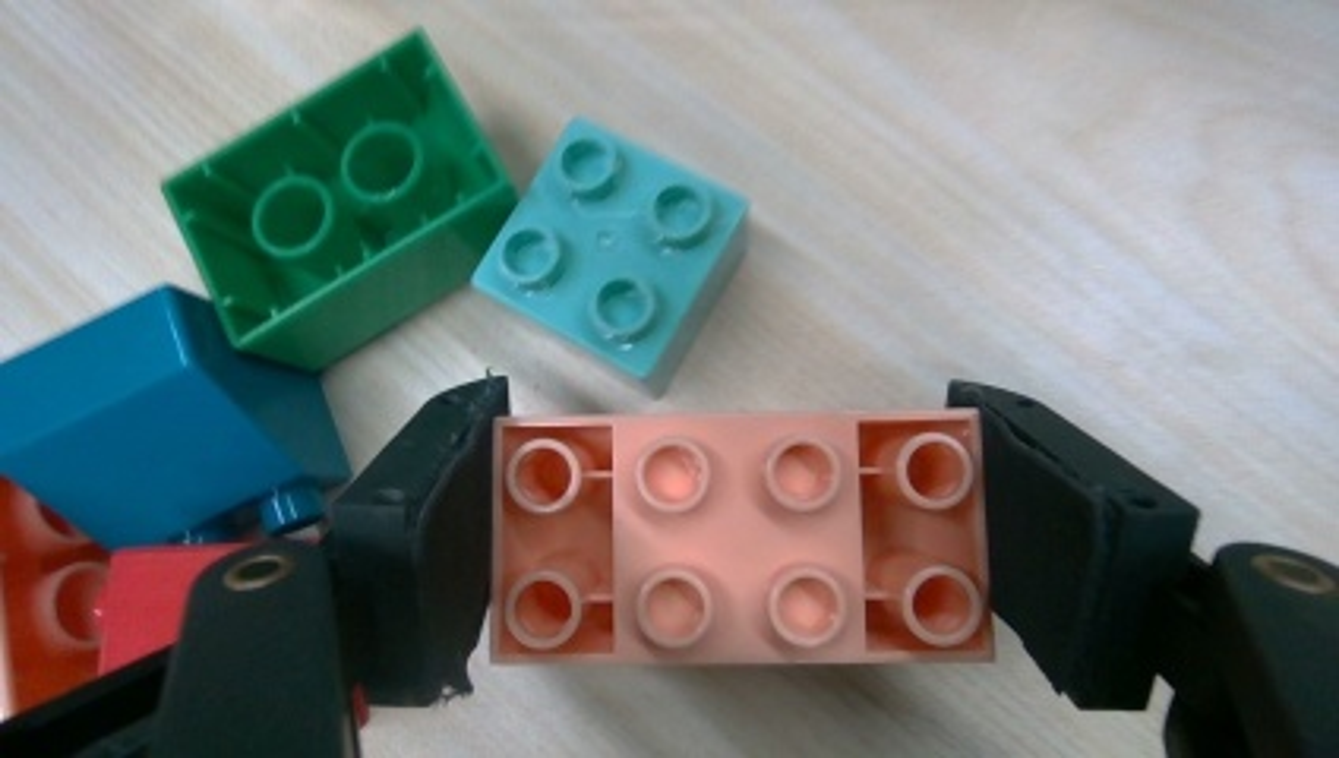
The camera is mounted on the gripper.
[request] How wide is the green brick at (339,197) where the fingers would close on it? Reply in plain English.
[reply] About 4.6 cm.
[request] What is the true length of the salmon-pink two-by-four brick at (743,547), not its size in pixels? Reply in plain English.
[reply] It's about 5.9 cm long.
[request] Does the salmon-pink two-by-four brick at (743,547) fit in 1 cm of space side to side? True or false?
[reply] false
[request] Now find how far the salmon-pink two-by-four brick at (743,547) is from the green brick at (339,197). Reply in plain English.
[reply] Somewhere around 8.3 cm.
[request] Looking at this photo, is the salmon-pink two-by-four brick at (743,547) or the green brick at (339,197) farther from where the picture was taken? Reply in plain English.
[reply] The farther one is the green brick.
